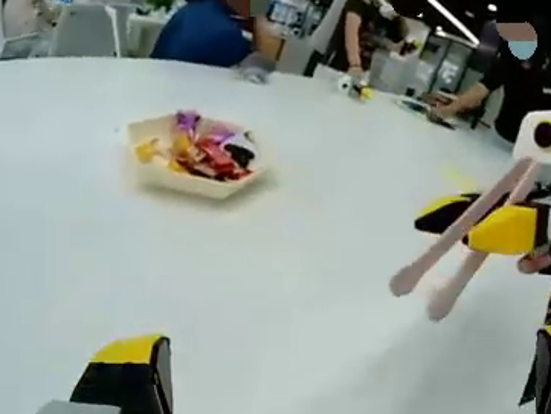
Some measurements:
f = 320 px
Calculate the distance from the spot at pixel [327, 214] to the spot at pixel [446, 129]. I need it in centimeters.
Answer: 118.1
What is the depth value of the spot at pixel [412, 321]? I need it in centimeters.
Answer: 27.4
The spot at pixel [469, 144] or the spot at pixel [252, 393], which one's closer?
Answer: spot at pixel [252, 393]
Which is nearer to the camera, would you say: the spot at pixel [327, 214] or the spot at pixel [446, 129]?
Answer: spot at pixel [327, 214]
